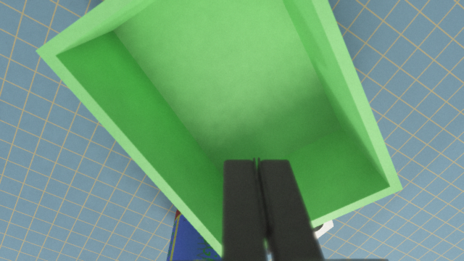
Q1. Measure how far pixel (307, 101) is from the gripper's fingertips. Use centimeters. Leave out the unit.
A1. 13.9

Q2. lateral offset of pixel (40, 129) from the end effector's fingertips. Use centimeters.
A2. left by 16.1

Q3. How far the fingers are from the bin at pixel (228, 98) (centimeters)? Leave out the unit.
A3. 12.8

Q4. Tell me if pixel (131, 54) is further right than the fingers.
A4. No

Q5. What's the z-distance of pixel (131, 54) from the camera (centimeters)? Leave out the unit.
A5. 20.6

